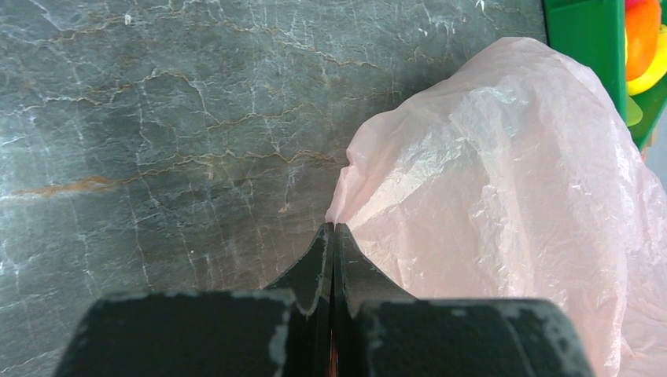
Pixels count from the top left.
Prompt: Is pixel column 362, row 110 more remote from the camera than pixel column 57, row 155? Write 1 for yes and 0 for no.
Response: 1

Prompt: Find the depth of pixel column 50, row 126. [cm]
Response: 12.0 cm.

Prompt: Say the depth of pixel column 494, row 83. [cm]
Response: 19.6 cm.

